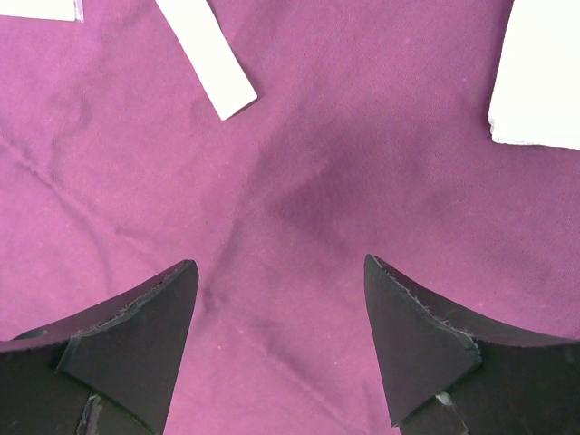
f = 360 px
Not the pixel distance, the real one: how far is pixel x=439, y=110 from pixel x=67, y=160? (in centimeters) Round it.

21

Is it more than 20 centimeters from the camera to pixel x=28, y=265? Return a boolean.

true

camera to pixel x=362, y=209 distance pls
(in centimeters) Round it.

19

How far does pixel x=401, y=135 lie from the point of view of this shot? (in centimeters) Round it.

18

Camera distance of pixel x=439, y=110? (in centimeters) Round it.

17

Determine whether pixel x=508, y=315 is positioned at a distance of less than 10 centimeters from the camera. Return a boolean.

false

